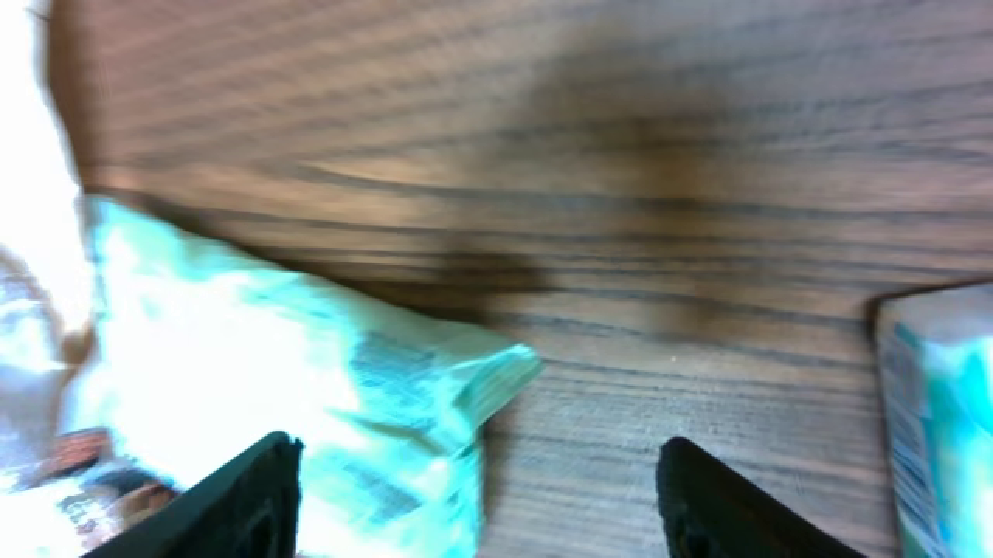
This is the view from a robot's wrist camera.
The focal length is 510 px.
[request] The green packet at column 253, row 351, relative to the gripper: left side or right side?
1. right 2. left
[reply] 2
[request] Along the approach axis only, how far from the fingertips to the green packet at column 253, row 351?
1. 0.7 inches 2. 3.0 inches 3. 0.3 inches 4. 1.4 inches
[reply] 4
